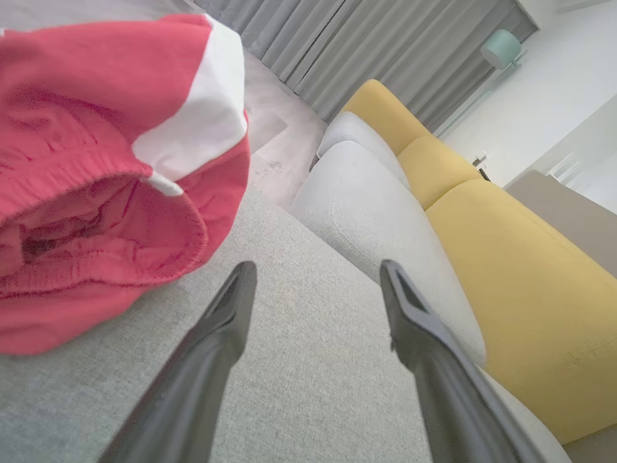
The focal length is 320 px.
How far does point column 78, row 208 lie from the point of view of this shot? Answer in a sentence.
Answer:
Point column 78, row 208 sits 141 millimetres from the camera.
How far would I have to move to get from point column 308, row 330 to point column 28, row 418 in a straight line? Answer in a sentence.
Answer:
Point column 308, row 330 and point column 28, row 418 sit about 192 millimetres from each other.
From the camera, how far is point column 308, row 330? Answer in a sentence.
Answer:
From the lens, point column 308, row 330 is about 278 millimetres away.
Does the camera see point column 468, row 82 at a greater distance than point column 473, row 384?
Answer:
yes
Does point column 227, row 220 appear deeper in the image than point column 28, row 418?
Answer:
yes
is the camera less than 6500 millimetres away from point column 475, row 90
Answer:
yes
